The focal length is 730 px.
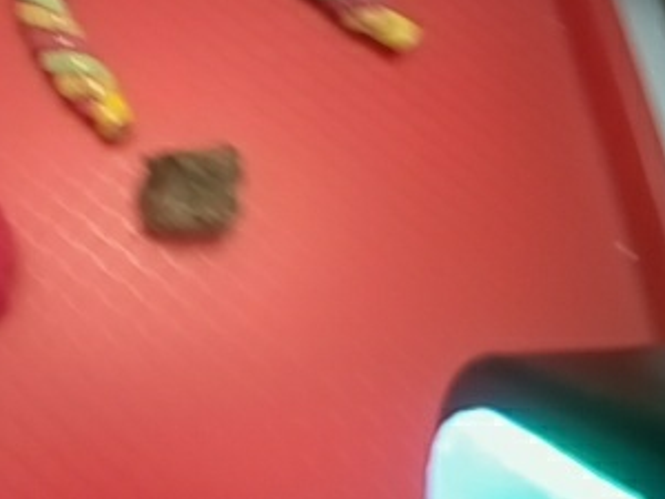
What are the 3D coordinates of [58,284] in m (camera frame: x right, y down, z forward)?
(-0.090, 0.013, 0.235)

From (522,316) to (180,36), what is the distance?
16.1 cm

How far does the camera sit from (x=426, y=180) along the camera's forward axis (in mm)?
282

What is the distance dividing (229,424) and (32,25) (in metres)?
0.155

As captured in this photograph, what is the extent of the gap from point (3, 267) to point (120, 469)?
75 mm

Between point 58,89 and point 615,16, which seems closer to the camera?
point 58,89

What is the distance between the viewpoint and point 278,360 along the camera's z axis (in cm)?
25.1

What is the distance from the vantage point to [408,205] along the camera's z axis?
0.912 feet

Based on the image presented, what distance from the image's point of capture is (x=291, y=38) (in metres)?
0.280

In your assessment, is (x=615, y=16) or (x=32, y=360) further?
(x=615, y=16)

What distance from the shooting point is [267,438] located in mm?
245

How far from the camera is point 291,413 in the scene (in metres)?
0.249

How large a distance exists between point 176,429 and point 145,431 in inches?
0.40

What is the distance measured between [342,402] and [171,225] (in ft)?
0.272

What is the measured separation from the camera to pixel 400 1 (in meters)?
0.298

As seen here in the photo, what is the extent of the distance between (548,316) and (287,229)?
0.100 meters

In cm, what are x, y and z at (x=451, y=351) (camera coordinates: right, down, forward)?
(4.1, 3.5, 27.0)

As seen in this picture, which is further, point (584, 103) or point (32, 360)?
point (584, 103)

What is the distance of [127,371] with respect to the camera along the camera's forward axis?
23.6cm

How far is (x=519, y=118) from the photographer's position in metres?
0.300

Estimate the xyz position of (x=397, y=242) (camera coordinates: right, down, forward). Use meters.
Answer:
(0.024, -0.002, 0.273)
